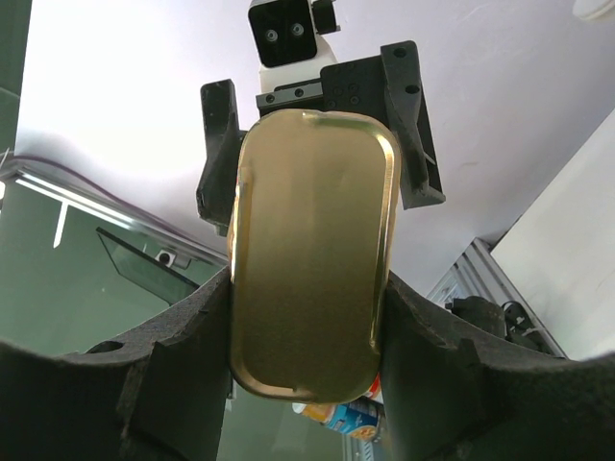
Work out how far point (104,360) is from the camera's viewpoint. Answer: 6.0 centimeters
Estimate the distance between the camera and point (198,338). Answer: 8.9 centimeters
the depth at point (117,113)? Answer: 70.8 centimeters
